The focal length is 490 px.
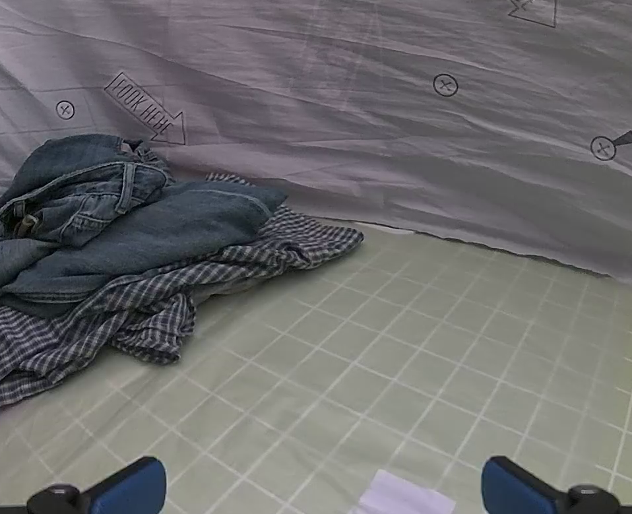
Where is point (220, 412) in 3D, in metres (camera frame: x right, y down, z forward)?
(-0.077, 0.121, 0.370)

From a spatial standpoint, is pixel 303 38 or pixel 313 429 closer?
pixel 313 429

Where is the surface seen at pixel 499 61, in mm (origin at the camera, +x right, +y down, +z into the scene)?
(201, -226, 493)

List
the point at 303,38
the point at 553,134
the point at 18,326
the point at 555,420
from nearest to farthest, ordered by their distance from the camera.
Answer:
the point at 555,420 < the point at 18,326 < the point at 553,134 < the point at 303,38

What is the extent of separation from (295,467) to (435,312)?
0.718 ft

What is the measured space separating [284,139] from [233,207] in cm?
19.8

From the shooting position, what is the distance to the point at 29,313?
423 millimetres

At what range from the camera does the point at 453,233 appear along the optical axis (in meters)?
0.59

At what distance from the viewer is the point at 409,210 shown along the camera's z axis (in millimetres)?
621

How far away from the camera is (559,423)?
33.6cm

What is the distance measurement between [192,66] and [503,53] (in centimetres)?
40.5

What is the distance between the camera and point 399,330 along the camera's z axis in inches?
17.57

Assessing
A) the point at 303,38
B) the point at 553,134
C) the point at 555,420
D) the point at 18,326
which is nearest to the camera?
the point at 555,420

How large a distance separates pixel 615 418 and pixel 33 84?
0.77 metres

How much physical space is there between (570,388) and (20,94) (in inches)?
28.39

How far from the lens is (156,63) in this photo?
2.084 feet

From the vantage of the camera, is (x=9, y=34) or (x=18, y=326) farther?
(x=9, y=34)

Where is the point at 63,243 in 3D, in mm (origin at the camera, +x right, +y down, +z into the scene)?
(-254, -22, 450)

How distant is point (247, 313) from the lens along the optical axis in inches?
18.93

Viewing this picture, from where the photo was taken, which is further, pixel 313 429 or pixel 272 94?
pixel 272 94

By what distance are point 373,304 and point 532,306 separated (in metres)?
0.17

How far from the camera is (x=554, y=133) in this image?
48.6 centimetres

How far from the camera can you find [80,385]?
402 millimetres
